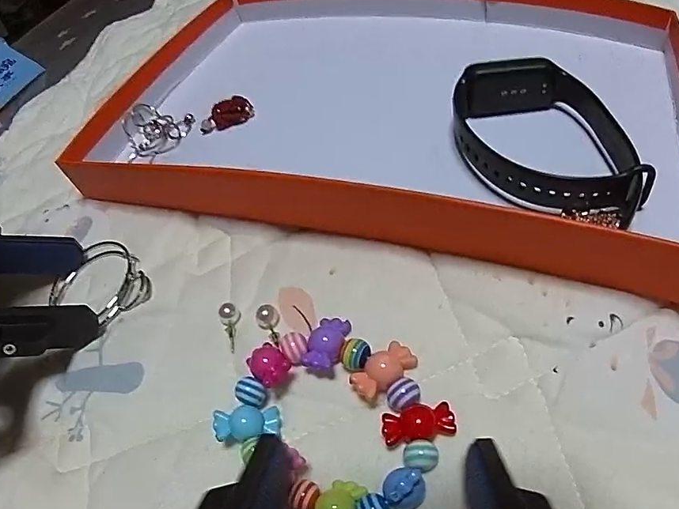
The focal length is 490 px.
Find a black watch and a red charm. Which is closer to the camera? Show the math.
Black watch: pixel (521, 84), depth ≈ 18.7 cm
Red charm: pixel (416, 423), depth ≈ 13.3 cm
Depths: 13.3 < 18.7
Closer: red charm
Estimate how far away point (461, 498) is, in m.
0.127
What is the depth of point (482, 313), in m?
0.155
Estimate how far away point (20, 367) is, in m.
0.173
